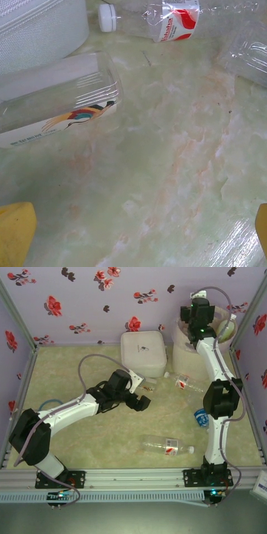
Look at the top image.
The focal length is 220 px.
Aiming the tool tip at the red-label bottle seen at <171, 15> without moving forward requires 2.9 cm to the right and 6.4 cm up.
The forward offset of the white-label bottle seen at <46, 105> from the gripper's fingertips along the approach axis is 12.8 cm.
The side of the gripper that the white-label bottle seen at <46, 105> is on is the left.
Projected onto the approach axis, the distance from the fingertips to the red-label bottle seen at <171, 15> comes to 23.6 cm.
